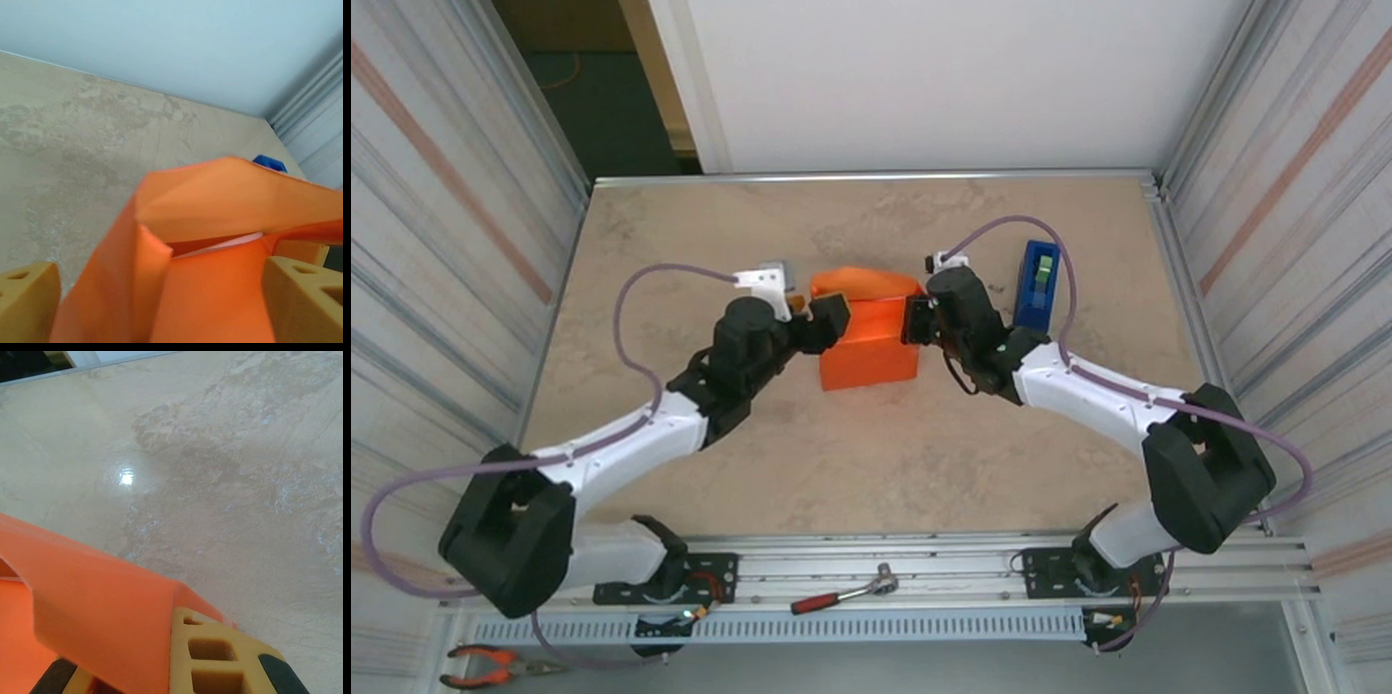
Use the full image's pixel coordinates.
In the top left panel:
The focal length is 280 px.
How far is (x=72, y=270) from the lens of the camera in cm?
26.6

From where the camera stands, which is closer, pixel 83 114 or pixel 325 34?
pixel 83 114

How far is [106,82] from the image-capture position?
501 millimetres

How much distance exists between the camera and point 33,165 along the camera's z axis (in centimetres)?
31.6

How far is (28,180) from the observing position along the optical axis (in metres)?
0.30

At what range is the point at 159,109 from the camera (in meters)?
0.54

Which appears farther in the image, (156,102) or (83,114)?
(156,102)

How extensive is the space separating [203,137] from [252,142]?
0.517 feet

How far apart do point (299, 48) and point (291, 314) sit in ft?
2.54

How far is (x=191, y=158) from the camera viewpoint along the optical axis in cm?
48.7

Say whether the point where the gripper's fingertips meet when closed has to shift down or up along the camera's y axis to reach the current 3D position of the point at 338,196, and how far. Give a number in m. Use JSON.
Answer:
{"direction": "up", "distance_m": 0.020}

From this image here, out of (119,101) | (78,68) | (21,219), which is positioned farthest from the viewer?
(78,68)

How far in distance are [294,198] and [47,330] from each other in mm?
123

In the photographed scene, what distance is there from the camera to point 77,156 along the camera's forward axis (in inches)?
14.11

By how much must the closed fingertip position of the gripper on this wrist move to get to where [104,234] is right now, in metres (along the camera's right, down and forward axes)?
(-0.071, 0.037, 0.215)

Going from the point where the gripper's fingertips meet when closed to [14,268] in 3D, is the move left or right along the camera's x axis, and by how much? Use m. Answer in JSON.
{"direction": "left", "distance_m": 0.136}

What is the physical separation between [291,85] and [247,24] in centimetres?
28.5

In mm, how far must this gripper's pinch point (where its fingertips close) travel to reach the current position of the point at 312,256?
113

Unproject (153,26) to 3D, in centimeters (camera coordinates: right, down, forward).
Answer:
(-3.4, -28.0, 53.2)

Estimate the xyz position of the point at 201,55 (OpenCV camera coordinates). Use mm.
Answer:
(68, -260, 626)

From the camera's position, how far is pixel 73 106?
41.7cm

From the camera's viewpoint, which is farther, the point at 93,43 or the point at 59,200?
the point at 93,43

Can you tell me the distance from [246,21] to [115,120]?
0.38 meters

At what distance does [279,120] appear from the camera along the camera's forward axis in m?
0.84

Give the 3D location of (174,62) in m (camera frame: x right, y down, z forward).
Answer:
(0.005, -0.241, 0.615)

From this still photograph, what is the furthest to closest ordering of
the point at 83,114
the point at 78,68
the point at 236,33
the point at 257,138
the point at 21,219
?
the point at 257,138
the point at 236,33
the point at 78,68
the point at 83,114
the point at 21,219

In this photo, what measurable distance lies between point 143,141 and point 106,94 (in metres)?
0.11
